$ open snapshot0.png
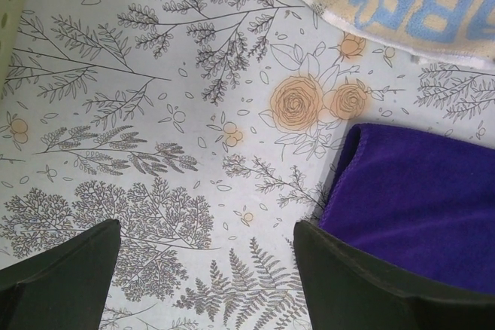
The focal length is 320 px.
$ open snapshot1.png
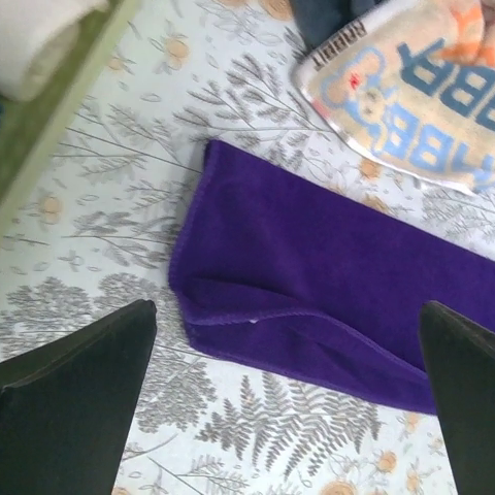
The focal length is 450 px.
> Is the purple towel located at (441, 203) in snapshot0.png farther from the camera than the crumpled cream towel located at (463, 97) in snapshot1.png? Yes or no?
No.
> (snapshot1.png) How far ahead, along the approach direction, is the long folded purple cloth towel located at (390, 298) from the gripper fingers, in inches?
5.0
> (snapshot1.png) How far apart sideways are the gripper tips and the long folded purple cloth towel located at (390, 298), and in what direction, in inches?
right 3.3
